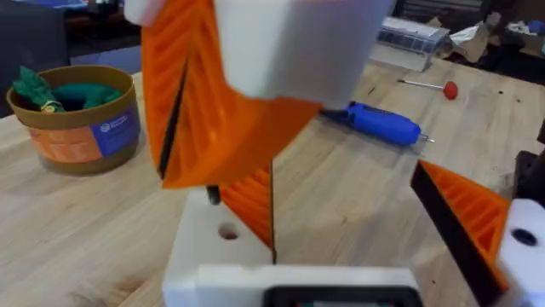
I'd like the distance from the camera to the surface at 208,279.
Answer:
approx. 8.7cm
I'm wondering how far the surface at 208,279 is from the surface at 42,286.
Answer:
approx. 29.0cm
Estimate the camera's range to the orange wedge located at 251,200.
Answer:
approx. 14.6cm
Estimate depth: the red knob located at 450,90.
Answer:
approx. 65.7cm
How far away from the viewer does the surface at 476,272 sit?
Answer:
approx. 13.3cm
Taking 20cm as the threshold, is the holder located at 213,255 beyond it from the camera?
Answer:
no
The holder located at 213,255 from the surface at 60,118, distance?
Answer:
approx. 32.8cm
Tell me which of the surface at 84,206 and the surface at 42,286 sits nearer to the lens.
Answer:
the surface at 42,286
